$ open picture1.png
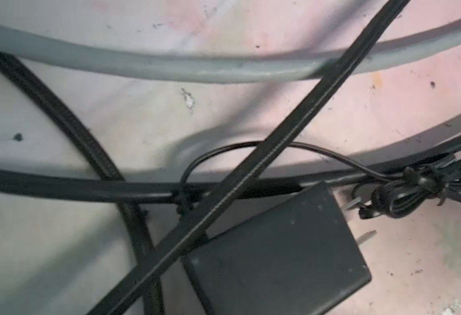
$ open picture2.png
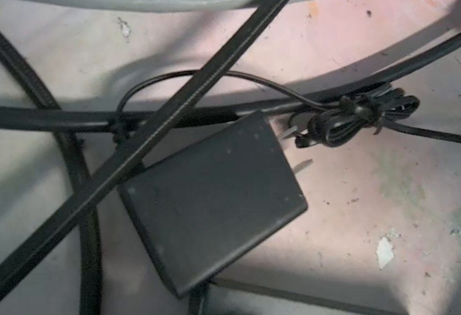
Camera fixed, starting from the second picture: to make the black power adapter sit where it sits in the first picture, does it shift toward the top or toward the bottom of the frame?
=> toward the bottom
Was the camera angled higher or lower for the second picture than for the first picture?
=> lower
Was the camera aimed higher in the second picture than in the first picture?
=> no
